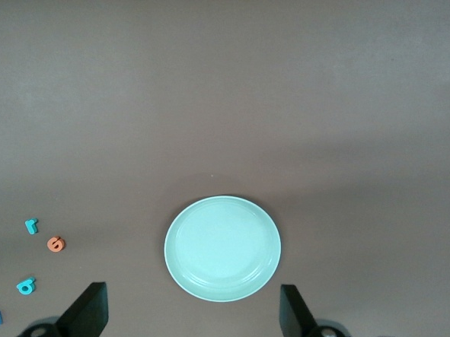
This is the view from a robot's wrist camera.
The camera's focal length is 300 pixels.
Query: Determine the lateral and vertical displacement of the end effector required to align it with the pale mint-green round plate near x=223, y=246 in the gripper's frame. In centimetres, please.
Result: right: 2.8 and down: 9.2
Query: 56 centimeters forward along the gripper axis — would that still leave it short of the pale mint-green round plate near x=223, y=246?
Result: no
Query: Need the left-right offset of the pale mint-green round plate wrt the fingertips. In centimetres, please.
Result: right: 2.8
